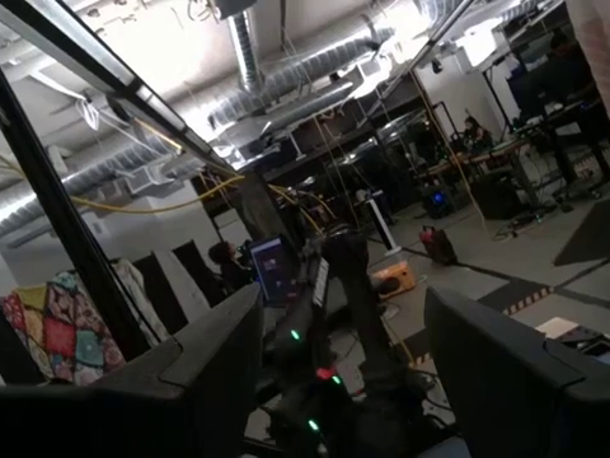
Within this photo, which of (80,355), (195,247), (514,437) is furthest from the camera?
(195,247)

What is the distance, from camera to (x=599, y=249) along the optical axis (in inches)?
117.08

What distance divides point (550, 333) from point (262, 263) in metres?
0.947

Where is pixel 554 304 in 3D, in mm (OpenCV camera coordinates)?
(1593, 482, 2598)

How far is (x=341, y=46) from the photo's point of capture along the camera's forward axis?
180.48 inches

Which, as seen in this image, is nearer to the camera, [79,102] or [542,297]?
[542,297]

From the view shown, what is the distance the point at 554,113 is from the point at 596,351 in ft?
13.268

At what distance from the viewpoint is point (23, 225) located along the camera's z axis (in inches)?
182.25

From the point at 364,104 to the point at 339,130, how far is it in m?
0.482

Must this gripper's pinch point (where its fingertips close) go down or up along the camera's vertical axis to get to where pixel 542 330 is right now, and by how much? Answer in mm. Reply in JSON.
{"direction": "down", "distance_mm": 198}

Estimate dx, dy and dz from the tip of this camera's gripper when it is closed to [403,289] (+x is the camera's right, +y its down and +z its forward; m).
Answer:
(0.990, 0.594, 4.079)

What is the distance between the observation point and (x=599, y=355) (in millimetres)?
706

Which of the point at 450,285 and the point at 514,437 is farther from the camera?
the point at 450,285

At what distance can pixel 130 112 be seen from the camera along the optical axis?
9.143 feet

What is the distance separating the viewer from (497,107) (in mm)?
5333

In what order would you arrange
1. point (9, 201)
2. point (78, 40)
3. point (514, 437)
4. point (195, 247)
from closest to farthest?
point (514, 437) → point (78, 40) → point (9, 201) → point (195, 247)

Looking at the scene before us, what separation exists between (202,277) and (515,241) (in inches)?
147.22

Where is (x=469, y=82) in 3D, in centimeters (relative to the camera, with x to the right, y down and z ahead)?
(216.2, -192.8, 538.5)

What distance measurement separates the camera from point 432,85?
17.854 feet

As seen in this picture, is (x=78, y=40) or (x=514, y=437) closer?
(x=514, y=437)

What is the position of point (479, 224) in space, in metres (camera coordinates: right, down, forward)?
(2.140, -0.055, 5.024)

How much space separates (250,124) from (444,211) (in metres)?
2.864

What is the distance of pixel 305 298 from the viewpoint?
0.618 meters

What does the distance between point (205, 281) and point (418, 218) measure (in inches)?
119.85

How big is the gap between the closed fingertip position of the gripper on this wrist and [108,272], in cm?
66.6

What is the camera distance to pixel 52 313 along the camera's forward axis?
10.976ft

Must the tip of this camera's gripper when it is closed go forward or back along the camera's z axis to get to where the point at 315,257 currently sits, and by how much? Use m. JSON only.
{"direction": "forward", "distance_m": 0.571}
